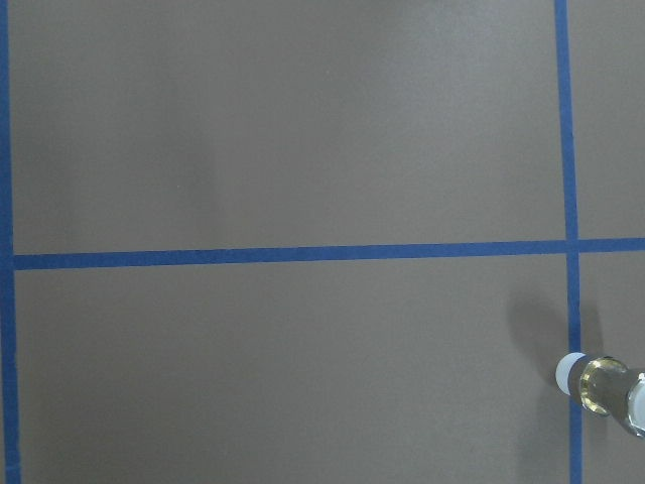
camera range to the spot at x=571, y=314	0.353 meters
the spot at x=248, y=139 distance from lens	0.328 meters
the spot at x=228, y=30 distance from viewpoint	0.326 meters
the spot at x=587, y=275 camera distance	0.354 meters
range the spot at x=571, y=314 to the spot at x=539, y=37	0.209 meters
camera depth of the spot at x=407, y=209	0.340 meters
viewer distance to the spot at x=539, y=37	0.349 meters
